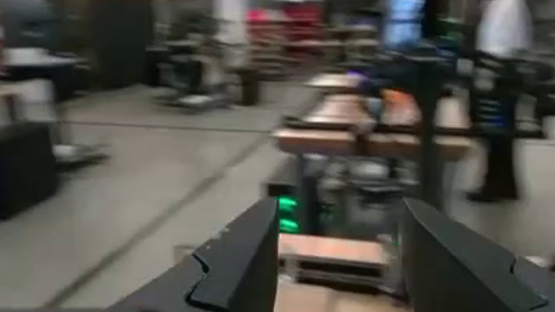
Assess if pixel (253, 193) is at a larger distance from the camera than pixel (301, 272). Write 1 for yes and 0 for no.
1
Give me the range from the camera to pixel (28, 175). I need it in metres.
3.46 m.
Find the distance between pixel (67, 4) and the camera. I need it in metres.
5.21 m.
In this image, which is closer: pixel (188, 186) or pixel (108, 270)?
Pixel (108, 270).
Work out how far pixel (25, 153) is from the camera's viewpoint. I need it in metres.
3.42 m.
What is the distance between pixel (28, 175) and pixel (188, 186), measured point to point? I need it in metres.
1.17 m.
